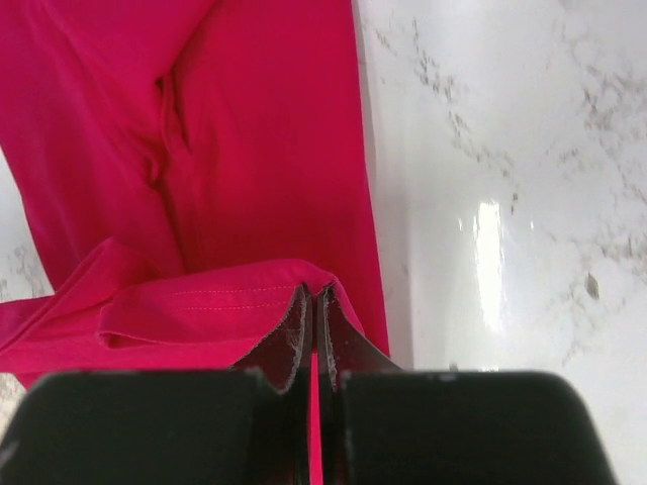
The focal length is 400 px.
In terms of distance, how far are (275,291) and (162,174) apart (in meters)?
0.114

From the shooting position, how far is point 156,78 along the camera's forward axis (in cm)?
19.9

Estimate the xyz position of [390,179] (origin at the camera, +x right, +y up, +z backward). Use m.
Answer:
(0.035, 0.032, -0.200)

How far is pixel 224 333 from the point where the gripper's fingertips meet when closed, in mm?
46

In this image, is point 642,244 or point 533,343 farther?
point 533,343

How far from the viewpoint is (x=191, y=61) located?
204 mm

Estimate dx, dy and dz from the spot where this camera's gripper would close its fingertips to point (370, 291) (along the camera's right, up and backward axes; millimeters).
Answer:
(28, -5, -62)

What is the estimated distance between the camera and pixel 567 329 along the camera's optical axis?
196 millimetres

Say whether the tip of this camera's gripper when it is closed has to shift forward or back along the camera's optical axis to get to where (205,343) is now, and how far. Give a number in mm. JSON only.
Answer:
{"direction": "forward", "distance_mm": 23}

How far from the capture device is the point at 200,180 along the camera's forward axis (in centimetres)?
22.1

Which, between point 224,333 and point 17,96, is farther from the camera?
point 17,96

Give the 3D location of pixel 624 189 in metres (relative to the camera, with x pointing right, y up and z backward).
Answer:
(0.135, 0.024, -0.174)

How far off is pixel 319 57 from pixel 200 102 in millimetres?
68

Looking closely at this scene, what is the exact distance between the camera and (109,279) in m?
0.188

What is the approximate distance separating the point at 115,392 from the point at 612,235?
21.1cm

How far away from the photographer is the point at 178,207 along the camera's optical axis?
229 mm

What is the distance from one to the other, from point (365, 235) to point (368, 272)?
0.77 inches

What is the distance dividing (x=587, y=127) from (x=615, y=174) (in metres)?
0.024

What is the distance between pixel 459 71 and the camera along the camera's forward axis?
0.586ft

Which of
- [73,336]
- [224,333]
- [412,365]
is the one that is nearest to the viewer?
[224,333]

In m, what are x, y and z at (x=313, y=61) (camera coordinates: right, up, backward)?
(-0.004, 0.088, -0.190)

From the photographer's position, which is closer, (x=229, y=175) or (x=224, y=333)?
(x=224, y=333)

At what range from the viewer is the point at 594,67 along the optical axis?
16.5 cm

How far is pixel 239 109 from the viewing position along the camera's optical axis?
20.6 cm

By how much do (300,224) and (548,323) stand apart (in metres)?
0.136

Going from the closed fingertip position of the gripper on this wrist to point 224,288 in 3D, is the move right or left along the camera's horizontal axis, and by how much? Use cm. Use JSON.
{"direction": "left", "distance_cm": 3.9}

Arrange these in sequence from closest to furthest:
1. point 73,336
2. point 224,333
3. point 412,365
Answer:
point 224,333 → point 73,336 → point 412,365
